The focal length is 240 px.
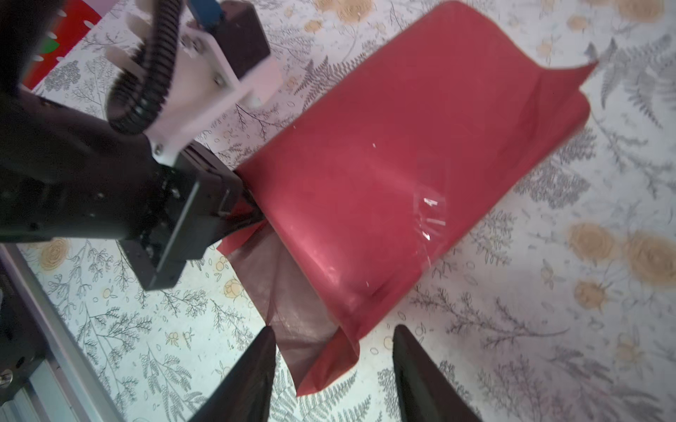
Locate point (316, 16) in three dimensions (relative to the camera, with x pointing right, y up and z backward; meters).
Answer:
(-0.023, 0.228, -0.307)

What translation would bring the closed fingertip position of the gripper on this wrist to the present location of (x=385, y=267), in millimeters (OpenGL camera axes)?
(30, 17, -42)

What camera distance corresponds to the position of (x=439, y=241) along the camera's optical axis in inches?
5.41

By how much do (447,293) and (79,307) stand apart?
36.9 cm

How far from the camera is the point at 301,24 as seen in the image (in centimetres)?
30.7

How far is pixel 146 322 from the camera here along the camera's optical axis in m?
0.233

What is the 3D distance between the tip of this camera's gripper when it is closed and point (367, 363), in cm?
12.5

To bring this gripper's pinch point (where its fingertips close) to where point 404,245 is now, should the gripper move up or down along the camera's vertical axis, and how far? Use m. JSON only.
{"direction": "up", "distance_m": 0.028}

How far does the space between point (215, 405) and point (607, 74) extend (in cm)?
37.1

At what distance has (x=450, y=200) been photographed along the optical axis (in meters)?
0.142

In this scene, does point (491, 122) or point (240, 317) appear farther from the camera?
point (240, 317)

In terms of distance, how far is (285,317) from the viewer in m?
0.213

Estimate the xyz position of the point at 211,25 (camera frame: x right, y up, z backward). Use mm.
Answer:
(-64, 87, -123)

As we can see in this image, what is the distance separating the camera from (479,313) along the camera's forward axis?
7.46 inches

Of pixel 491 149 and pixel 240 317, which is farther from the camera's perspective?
pixel 240 317

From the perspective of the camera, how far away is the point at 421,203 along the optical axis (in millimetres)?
142

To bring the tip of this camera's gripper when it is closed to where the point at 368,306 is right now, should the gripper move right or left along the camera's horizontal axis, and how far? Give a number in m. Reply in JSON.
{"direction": "right", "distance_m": 0.020}

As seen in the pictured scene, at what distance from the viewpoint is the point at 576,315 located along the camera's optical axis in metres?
0.179

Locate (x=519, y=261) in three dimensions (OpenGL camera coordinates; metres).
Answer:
(0.153, -0.044, -0.195)

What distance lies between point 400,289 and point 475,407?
12.2 cm

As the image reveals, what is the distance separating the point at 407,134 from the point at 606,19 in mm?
277

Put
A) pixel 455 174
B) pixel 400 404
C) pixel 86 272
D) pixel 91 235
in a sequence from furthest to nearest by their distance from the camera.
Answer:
pixel 86 272 > pixel 455 174 > pixel 91 235 > pixel 400 404

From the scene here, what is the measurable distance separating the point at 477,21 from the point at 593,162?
0.512ft

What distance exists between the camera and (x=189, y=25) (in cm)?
12.5

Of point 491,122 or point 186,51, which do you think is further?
point 491,122

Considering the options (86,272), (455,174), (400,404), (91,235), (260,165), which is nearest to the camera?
(400,404)

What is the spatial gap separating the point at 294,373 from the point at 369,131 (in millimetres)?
190
